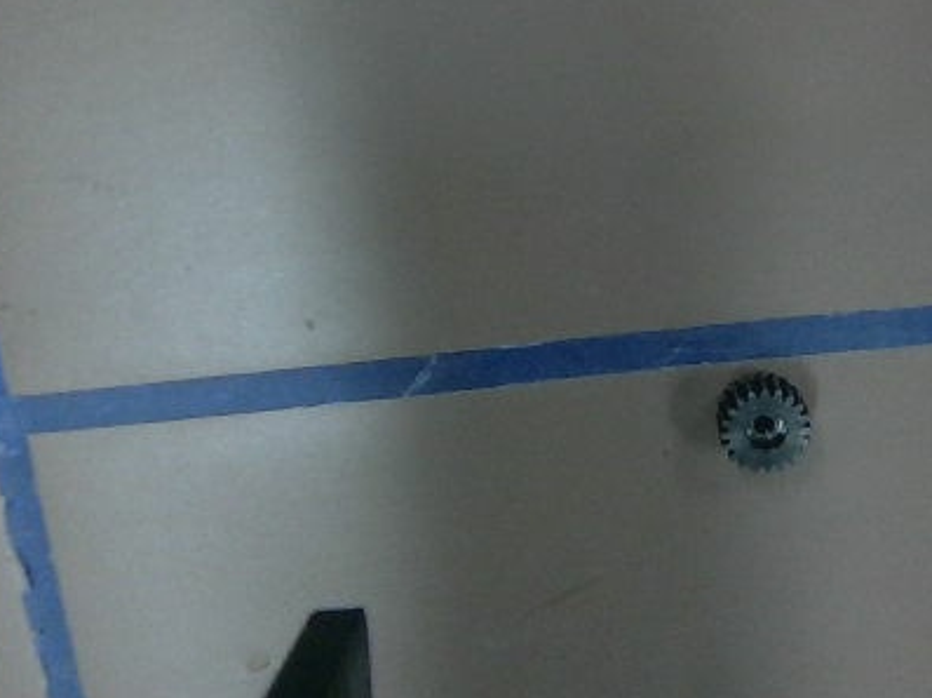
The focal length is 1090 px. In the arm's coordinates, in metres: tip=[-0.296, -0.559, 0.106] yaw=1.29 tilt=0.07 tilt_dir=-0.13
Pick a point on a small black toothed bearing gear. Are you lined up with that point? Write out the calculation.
Small black toothed bearing gear: pixel (761, 410)
Spot straight below the gripper: (658, 396)
Offset right in the picture ≈ 0.024 m
Offset up in the picture ≈ 0.000 m
Picture right, in the arm's axes = (cos(yaw), sin(yaw)) = (cos(1.29), sin(1.29)) = (0.277, 0.961)
Picture up, in the arm's axes = (-sin(yaw), cos(yaw)) = (-0.961, 0.277)
Move = offset right · picture right + offset up · picture up = 0.024 · (0.277, 0.961) + 0.000 · (-0.961, 0.277) = (0.007, 0.023) m
New position = tip + move = (-0.296, -0.559) + (0.007, 0.023) = (-0.289, -0.536) m
Distance to move = √(0.007² + 0.023²) = 0.024 m
Lined up (within 0.02 m)? 0.024 ≥ 0.02, so no
